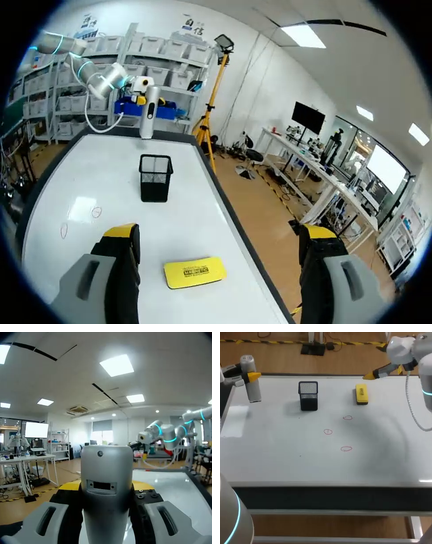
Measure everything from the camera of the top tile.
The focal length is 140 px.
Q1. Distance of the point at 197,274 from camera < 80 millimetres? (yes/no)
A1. no

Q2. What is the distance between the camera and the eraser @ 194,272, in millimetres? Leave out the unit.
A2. 195

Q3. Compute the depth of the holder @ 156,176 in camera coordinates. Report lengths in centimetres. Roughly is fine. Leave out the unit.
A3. 29

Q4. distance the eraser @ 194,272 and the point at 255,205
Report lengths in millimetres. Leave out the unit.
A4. 1609

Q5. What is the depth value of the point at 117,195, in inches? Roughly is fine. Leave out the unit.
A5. 12

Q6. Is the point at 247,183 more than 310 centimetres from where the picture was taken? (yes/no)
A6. no

